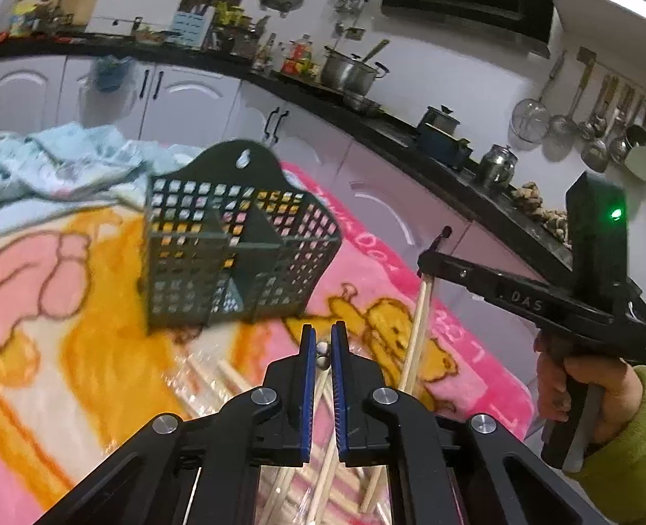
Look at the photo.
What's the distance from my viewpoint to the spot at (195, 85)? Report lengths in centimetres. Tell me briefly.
The spot at (195, 85) sits about 113.6 cm away.
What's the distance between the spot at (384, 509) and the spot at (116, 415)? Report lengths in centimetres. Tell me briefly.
It's about 21.5 cm.
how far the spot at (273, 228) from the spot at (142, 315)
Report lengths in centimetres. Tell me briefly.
About 14.9 cm.
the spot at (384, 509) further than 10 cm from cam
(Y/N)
Y
